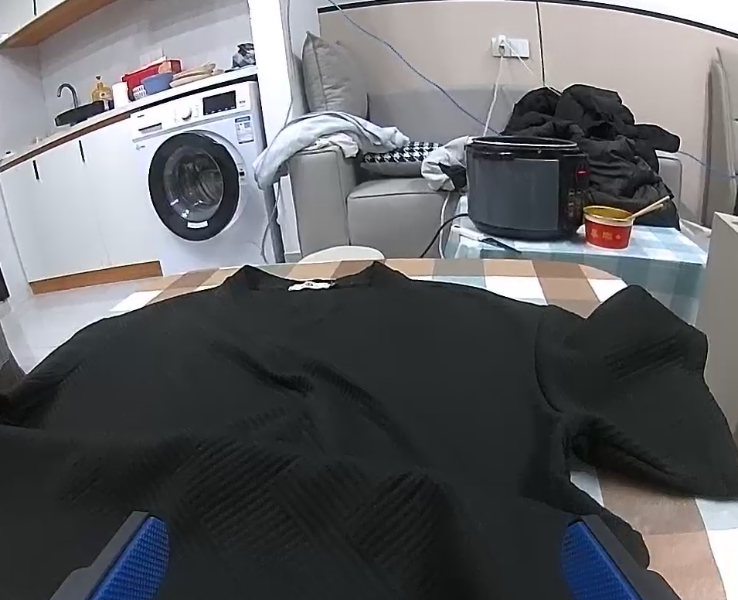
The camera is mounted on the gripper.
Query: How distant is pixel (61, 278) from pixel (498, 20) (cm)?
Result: Around 308.6 centimetres.
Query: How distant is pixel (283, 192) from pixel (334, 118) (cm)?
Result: Around 42.9 centimetres.
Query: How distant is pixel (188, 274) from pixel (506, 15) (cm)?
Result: Around 239.1 centimetres.
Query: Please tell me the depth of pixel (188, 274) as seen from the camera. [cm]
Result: Around 75.0 centimetres.
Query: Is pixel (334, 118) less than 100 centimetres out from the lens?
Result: No.
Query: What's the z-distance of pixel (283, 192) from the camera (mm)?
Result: Around 2027 millimetres.
